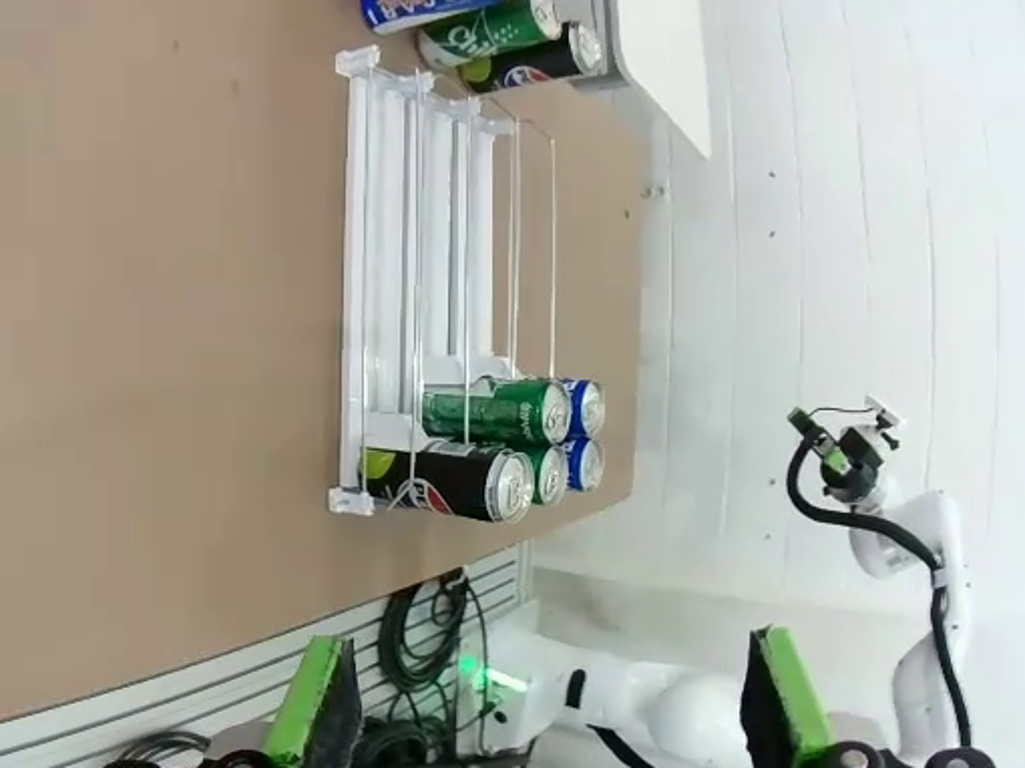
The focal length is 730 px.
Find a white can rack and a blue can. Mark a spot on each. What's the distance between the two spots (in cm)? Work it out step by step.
White can rack: at (419, 147), depth ≈ 63.3 cm
Blue can: at (585, 455), depth ≈ 65.0 cm
Gap in the image plane ≈ 31.8 cm
Depth gap = 65.0 - 63.3 = 1.7 cm
Straight-line distance = √(gap in the image plane² + depth gap²) = √(31.8² + 1.7²) = 31.8 cm
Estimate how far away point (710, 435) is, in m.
2.002
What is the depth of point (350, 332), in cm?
58.0
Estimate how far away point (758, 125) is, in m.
1.824
